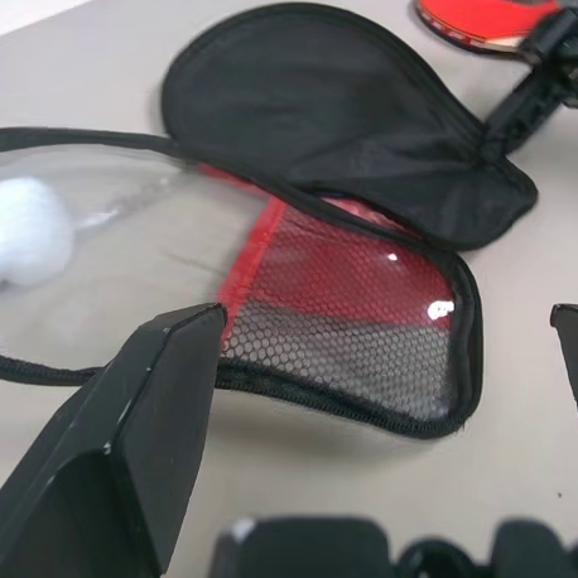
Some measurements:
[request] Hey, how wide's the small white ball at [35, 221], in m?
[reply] Approximately 0.03 m
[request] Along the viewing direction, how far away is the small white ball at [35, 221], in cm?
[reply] Approximately 24 cm
